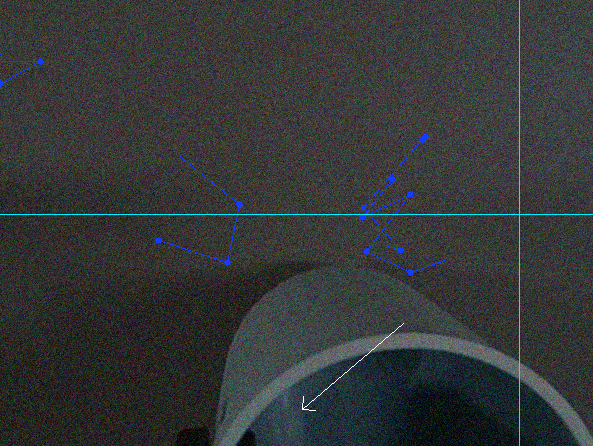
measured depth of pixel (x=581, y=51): 22.8 centimetres
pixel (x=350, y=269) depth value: 22.6 centimetres
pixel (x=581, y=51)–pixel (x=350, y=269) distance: 10.8 centimetres
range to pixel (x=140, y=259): 23.1 centimetres
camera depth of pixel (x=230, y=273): 23.3 centimetres
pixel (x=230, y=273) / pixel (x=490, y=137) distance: 10.2 centimetres
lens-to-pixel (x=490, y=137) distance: 23.1 centimetres
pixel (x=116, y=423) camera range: 23.7 centimetres
